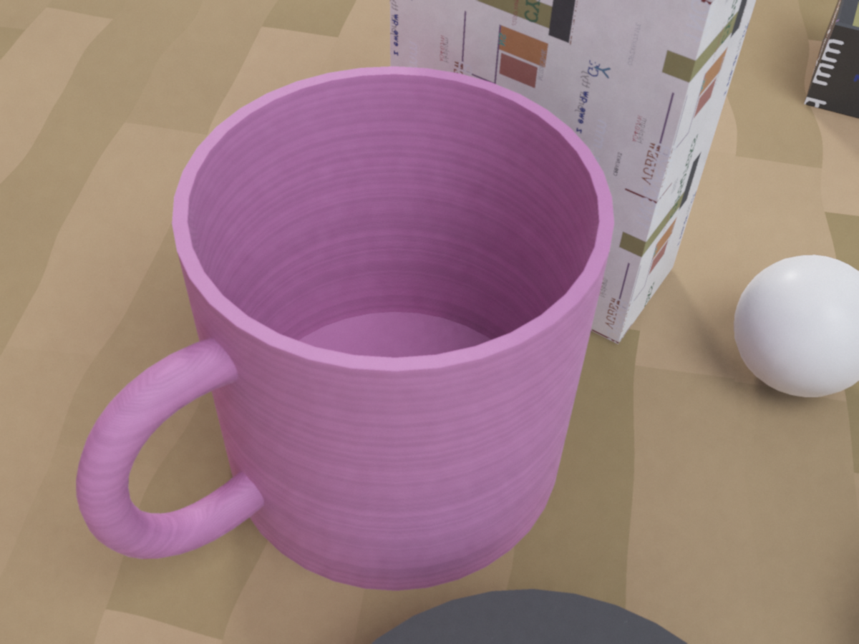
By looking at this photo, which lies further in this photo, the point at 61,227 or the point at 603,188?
the point at 61,227

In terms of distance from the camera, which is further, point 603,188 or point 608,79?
point 608,79

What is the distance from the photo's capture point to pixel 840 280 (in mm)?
261

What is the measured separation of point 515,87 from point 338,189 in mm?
53

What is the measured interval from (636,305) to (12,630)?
18.8 cm

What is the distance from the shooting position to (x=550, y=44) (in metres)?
0.24

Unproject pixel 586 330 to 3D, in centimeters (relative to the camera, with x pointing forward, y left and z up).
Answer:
(20.5, -3.3, -0.2)

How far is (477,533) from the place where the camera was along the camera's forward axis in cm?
23.1

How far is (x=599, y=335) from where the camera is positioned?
29.8 centimetres

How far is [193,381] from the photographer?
188mm

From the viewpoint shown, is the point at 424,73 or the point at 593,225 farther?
the point at 424,73

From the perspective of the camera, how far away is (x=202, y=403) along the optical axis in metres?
0.28

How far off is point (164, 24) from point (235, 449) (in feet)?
0.77

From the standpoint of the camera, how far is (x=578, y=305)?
188mm

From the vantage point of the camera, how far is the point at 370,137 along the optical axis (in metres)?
0.24

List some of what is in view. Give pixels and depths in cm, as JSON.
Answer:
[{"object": "mug", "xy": [379, 269], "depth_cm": 28.2}]

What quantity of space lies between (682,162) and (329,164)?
0.09 metres

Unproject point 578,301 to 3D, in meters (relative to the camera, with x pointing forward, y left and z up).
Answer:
(0.187, -0.028, 0.004)
